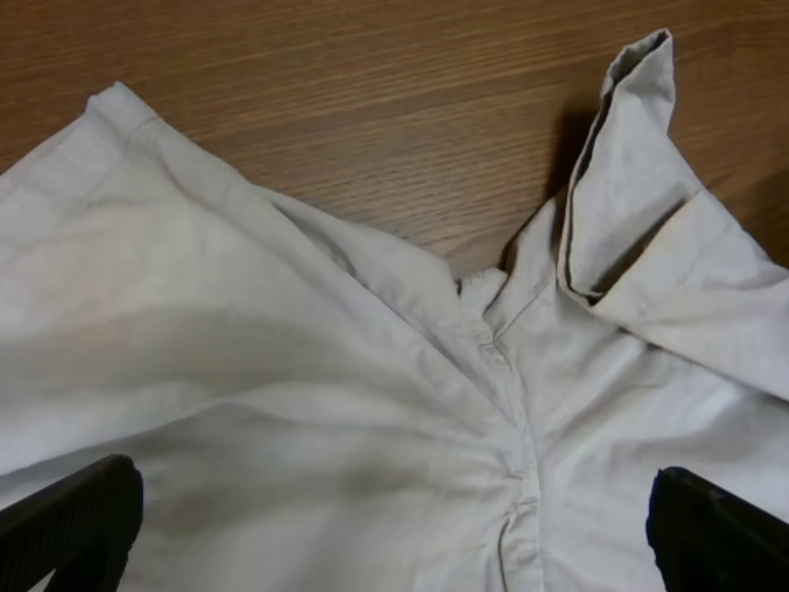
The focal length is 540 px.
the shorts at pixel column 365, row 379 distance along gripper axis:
17 centimeters
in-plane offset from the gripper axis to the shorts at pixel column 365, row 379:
2 centimeters left, then 10 centimeters down
